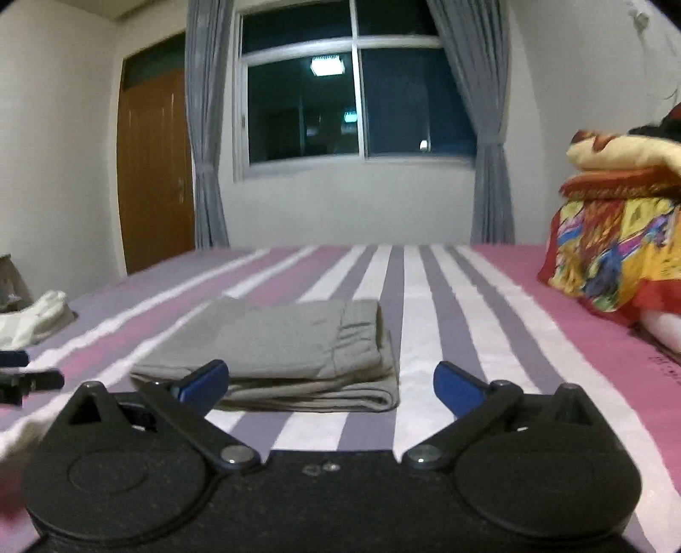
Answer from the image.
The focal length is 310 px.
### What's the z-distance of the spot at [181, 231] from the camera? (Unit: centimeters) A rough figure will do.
It's 222cm away.

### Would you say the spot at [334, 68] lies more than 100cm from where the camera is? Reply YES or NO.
YES

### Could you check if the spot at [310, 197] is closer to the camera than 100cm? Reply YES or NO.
NO

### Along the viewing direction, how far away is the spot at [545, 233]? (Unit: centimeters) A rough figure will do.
178cm, roughly.

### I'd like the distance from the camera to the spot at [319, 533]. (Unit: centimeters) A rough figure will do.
Maybe 4cm.

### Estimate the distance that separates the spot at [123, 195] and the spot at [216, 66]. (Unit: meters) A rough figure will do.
About 1.31m apart.

